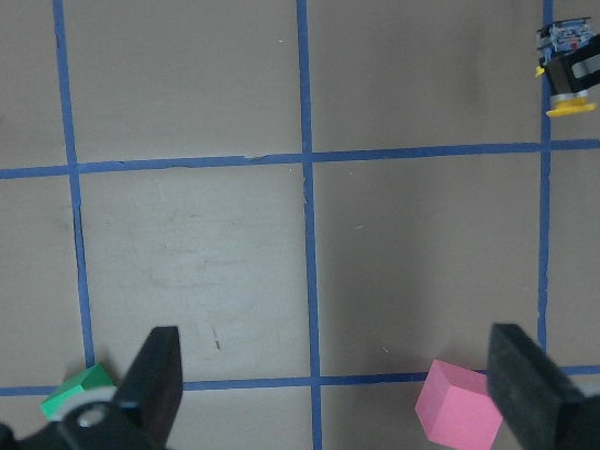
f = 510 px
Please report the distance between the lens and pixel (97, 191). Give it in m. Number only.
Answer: 0.520
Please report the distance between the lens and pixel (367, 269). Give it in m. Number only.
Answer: 0.530
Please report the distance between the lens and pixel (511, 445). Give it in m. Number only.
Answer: 0.557
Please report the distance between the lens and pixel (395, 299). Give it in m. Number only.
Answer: 0.535
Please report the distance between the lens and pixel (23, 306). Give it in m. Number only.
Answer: 0.538
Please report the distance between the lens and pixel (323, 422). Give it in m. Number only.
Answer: 0.555
